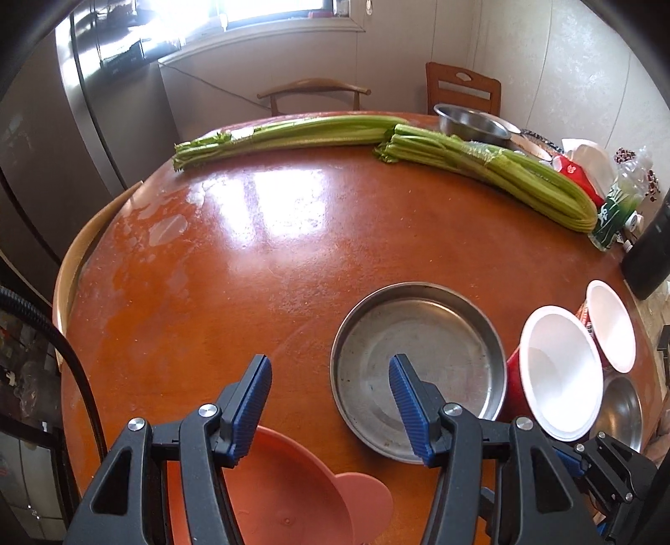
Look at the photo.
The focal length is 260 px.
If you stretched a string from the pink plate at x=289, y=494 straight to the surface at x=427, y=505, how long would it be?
9.8cm

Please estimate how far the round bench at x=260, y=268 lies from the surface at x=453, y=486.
23.3cm

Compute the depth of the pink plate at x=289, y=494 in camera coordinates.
12.2cm

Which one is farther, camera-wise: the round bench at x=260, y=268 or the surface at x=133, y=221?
The surface at x=133, y=221

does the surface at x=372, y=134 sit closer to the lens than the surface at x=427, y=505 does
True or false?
False

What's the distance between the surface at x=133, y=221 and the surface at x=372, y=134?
40.8cm

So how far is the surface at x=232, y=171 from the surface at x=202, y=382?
31.4cm

